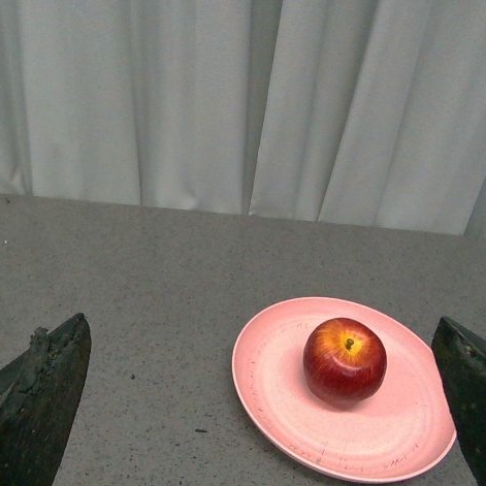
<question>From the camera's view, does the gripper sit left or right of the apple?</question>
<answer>left</answer>
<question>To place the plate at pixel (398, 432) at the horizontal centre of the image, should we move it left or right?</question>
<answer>left</answer>
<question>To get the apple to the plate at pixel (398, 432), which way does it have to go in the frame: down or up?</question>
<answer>down</answer>
